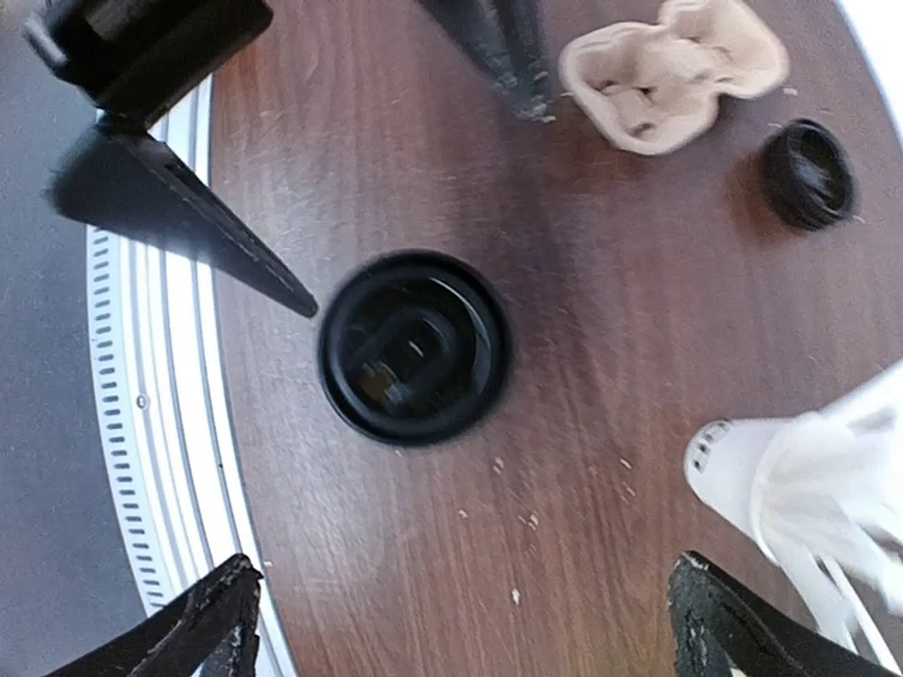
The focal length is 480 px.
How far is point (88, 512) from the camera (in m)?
0.305
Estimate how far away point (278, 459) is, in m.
0.315
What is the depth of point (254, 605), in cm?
9.0
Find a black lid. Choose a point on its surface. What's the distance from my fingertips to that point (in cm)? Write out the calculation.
Where the fingertips would meet: at (466, 591), depth ≈ 9.2 cm
Black lid: at (415, 337), depth ≈ 19.9 cm
Ahead = object depth − fingertip depth = 19.9 − 9.2 = 10.7 cm
Right of the fingertips ≈ -1.9 cm
Down from the fingertips ≈ -5.3 cm
Total distance = √(ahead² + right² + down²) = √(10.7² + (-1.9)² + (-5.3)²) = 12.1 cm
